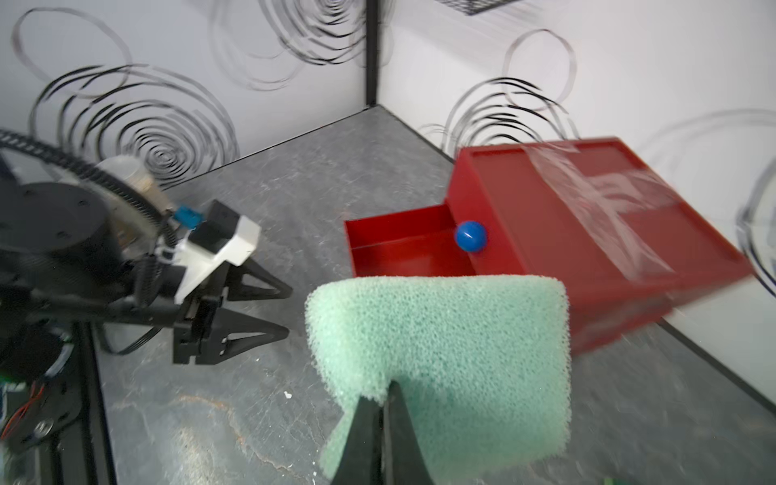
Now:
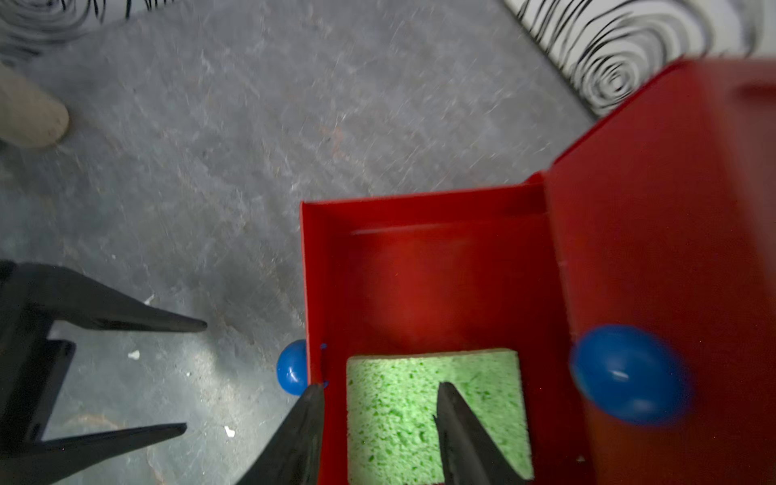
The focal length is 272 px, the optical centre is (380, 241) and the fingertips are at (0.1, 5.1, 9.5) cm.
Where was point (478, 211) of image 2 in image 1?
[426, 227]
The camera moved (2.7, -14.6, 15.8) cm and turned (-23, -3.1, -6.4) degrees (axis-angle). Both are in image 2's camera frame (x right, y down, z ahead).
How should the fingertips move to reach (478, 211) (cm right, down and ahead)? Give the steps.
In image 1: (426, 227)
Lens distortion: small
Corrected for the turn = (426, 227) rotated by (23, 3.1, 6.4) degrees = (455, 115)
Parallax in y = 115 - 211 = -96 px
Pixels from centre = 115 - 241 = -126 px
Depth = (focal length * move down - pixels from centre * move ahead) / parallax = (272 * (-14.6) - (-126) * 15.8) / (-96) = (-3971.2 - (-1990.8)) / (-96) = -1980.4 / (-96) = 20.6 cm
Right of the camera ≈ 7.4 cm
Down from the camera ≈ -2.1 cm
From the fingertips = (right, down, depth) - fingertips = (7.4, -2.1, 20.6) - (0.1, 5.1, 9.5) = (7.3, -7.2, 11.1) cm
If I closed now, would that point be between the fingertips? no
